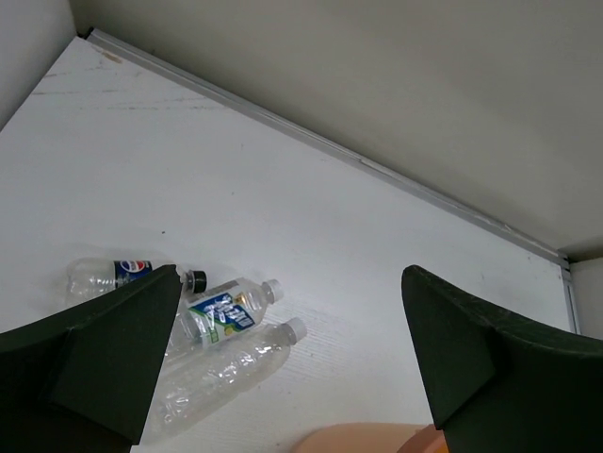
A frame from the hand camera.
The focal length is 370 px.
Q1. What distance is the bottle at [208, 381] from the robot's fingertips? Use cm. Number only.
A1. 37.0

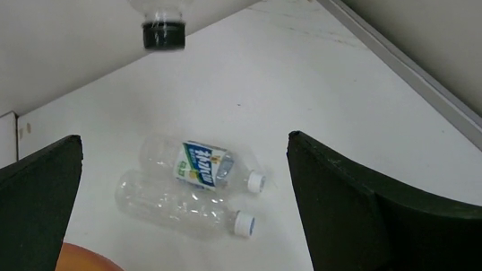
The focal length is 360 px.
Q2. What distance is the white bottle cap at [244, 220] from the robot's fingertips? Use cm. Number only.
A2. 36.3

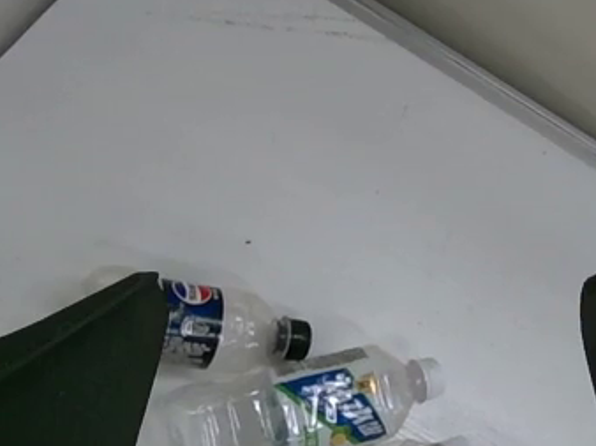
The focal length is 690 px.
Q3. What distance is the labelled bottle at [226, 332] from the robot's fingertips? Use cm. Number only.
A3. 33.3

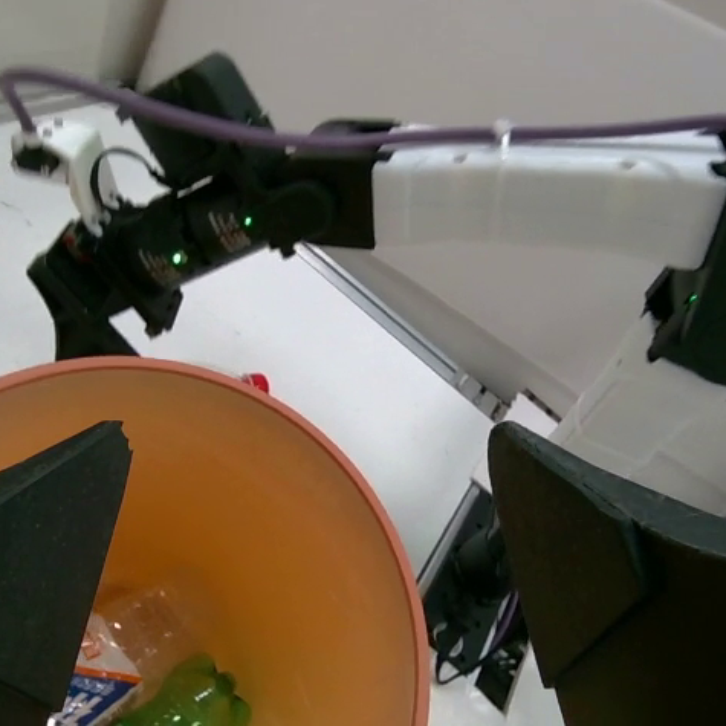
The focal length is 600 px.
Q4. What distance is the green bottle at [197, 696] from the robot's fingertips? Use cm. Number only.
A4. 29.8

